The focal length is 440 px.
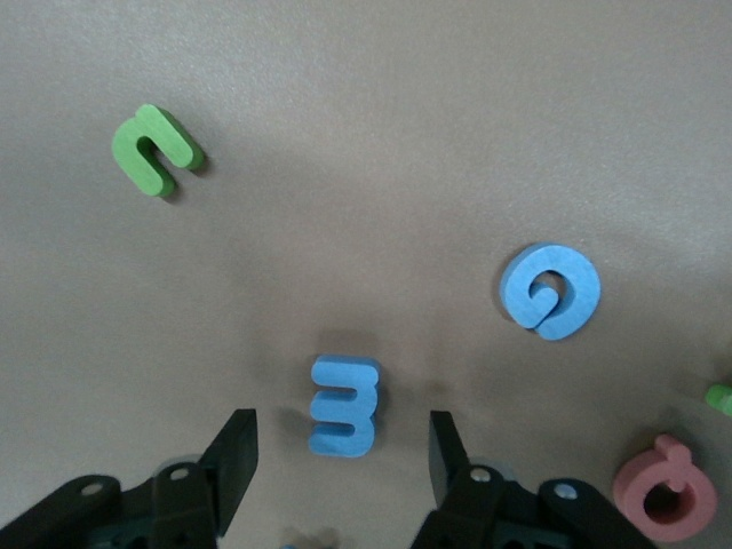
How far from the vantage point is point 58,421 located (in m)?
0.172

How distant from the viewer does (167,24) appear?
14.5cm

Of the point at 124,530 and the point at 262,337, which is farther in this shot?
the point at 262,337

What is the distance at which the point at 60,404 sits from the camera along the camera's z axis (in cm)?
17.1

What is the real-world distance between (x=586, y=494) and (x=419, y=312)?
0.075 meters

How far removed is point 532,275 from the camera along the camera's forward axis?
147 mm

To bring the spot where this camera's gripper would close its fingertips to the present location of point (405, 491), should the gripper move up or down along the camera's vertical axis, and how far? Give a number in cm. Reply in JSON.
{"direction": "down", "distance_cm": 2.0}

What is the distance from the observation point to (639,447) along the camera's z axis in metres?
0.163

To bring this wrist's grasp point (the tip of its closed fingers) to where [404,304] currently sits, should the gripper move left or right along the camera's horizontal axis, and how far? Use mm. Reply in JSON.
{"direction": "right", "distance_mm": 23}

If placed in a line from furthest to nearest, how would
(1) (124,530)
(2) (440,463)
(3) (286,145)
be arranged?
1. (3) (286,145)
2. (2) (440,463)
3. (1) (124,530)

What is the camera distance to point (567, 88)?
0.143 meters

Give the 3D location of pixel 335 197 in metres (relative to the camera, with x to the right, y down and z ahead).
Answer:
(-0.012, -0.028, 0.153)

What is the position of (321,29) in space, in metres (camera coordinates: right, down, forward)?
(-0.016, -0.081, 0.143)

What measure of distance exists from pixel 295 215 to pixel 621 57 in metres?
0.118

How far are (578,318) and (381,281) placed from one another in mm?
68

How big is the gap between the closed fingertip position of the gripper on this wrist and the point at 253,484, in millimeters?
41

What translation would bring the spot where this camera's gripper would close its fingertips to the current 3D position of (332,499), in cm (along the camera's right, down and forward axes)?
(-0.4, 2.4, 0.8)

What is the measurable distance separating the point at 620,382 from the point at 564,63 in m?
0.112

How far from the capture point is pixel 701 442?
6.36 inches

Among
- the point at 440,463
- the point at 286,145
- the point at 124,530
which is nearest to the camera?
the point at 124,530

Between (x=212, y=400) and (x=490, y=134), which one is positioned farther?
(x=212, y=400)

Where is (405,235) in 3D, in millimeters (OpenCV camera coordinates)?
(12, -15, 154)

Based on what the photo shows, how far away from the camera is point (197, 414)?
169 millimetres

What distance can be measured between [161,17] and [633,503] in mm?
235

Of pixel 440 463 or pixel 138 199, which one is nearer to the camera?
pixel 440 463

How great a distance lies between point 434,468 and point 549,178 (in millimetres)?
103

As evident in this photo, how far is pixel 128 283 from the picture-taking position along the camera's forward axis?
0.161 meters
